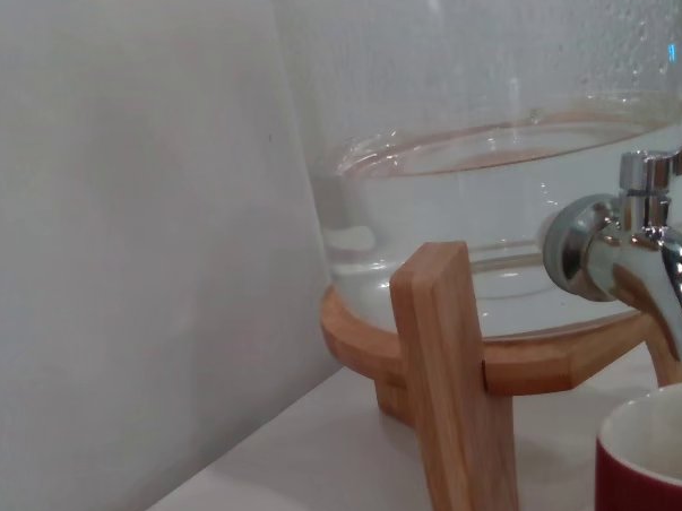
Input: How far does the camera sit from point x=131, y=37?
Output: Roughly 12.8 in.
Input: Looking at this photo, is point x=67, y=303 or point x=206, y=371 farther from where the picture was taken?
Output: That's point x=206, y=371.
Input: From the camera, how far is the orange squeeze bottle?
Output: This image doesn't seem to have an orange squeeze bottle in it.
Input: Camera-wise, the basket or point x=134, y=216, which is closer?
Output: I don't see the basket anywhere in the frame.
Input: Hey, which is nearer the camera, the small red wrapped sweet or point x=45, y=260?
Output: I can't spot any small red wrapped sweet.
